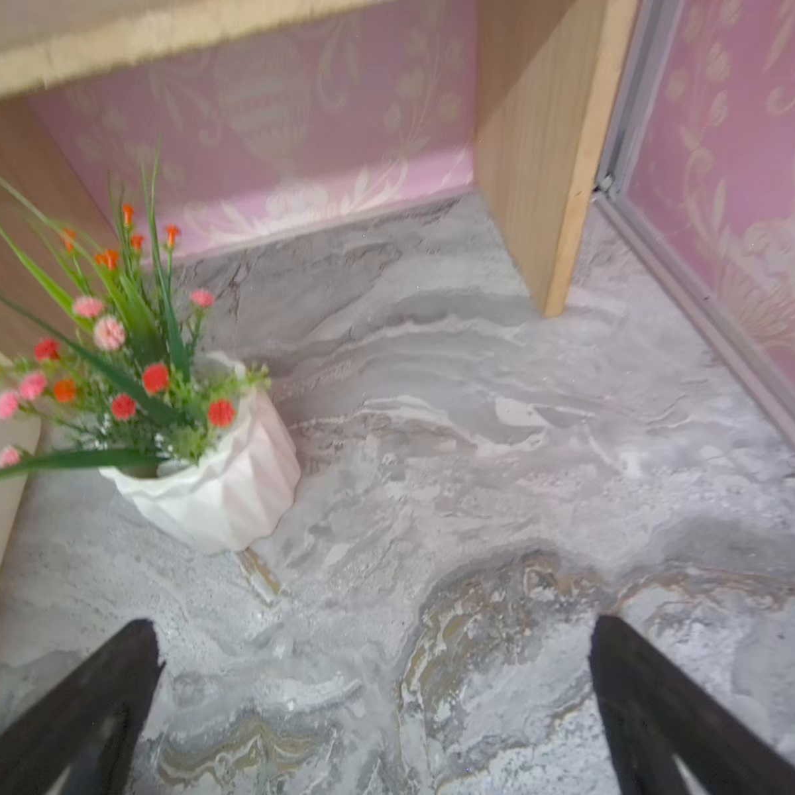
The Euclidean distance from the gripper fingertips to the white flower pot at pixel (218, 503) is 15.4 centimeters.
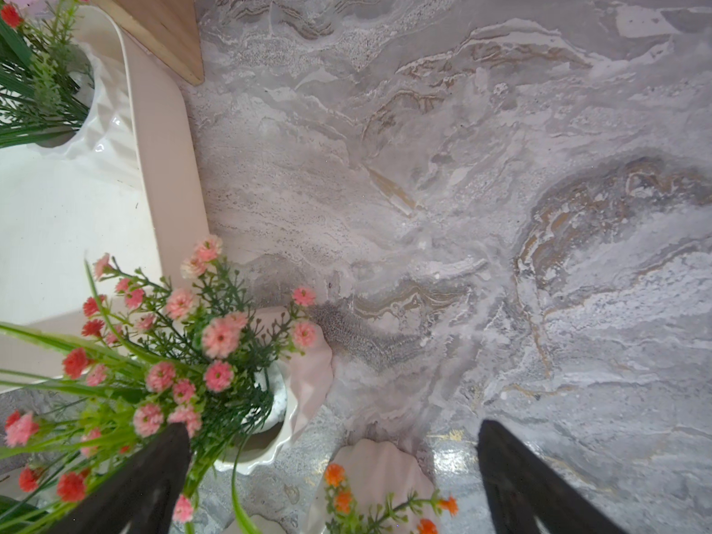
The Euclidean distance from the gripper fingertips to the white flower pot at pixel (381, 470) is 13.3 centimeters.
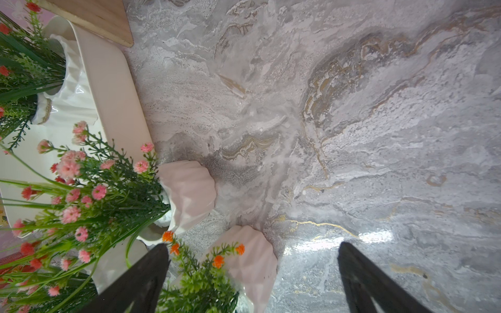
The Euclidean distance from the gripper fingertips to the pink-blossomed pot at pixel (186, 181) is 14.4 centimeters.
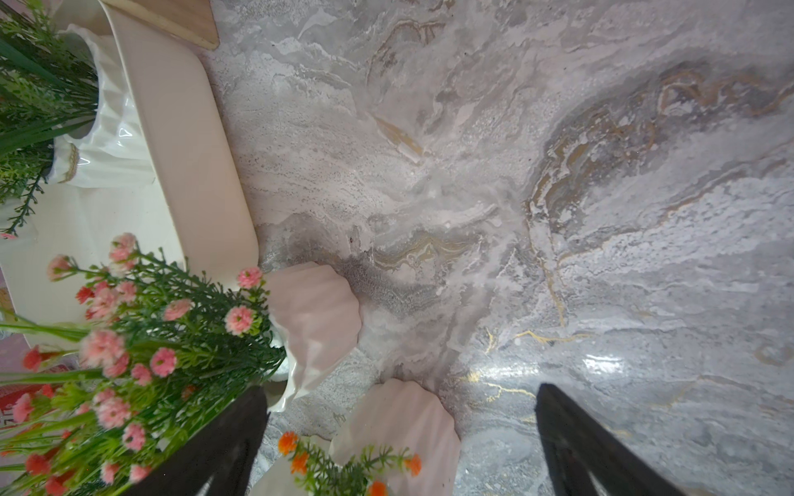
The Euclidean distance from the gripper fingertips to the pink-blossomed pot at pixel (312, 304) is 12.1 centimeters.
